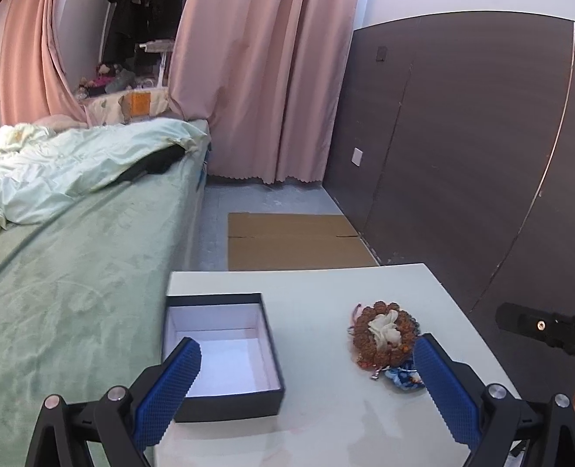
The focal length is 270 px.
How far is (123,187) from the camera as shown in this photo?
1.977ft

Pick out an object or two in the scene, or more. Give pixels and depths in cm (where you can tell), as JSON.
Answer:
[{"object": "open black box", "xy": [223, 354], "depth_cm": 26.9}, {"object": "dark panelled wall", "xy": [504, 158], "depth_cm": 56.3}, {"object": "bed", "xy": [59, 267]}]

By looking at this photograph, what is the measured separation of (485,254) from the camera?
64.1 centimetres

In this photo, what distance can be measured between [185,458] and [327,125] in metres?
1.80

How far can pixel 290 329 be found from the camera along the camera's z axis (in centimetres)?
31.7

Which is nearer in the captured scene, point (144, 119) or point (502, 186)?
point (502, 186)

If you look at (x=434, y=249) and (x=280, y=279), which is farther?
(x=434, y=249)

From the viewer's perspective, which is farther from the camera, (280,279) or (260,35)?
(260,35)

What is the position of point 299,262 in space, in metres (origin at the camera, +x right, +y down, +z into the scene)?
(0.053, 0.126, 1.181)

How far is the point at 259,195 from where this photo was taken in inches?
67.98

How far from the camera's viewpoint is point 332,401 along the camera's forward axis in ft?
0.78

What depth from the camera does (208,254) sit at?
1.15m

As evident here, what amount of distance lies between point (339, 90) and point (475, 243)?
1.34 m

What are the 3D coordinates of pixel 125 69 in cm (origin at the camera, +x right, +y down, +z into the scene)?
(-158.2, -161.3, 186.9)

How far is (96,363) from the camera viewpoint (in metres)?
0.22

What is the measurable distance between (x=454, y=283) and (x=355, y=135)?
3.405 feet

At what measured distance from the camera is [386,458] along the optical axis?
6.96 inches

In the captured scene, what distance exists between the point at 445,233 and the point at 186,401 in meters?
0.92
